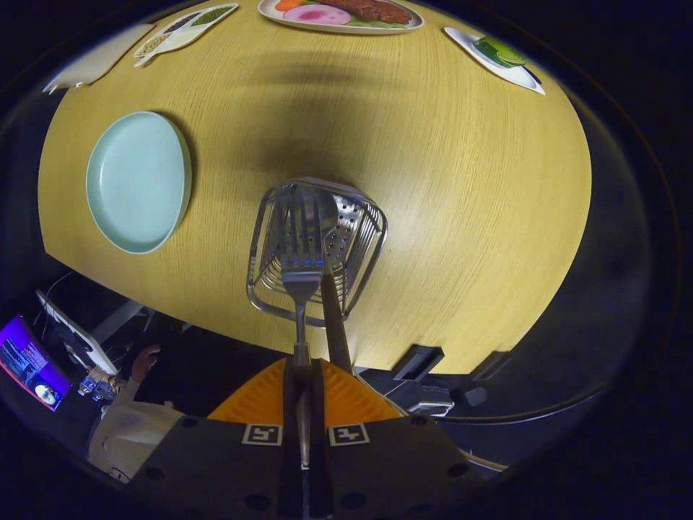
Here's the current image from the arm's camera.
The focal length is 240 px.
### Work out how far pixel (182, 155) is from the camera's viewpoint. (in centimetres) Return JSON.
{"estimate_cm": 17}

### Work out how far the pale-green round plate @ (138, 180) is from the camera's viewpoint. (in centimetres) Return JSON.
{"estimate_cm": 19}

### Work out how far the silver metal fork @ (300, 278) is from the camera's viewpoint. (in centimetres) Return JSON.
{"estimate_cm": 15}

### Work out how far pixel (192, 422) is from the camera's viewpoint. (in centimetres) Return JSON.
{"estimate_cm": 5}

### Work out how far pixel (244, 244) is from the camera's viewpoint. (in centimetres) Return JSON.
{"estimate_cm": 24}

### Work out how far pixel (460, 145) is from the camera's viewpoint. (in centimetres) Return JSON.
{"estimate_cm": 19}

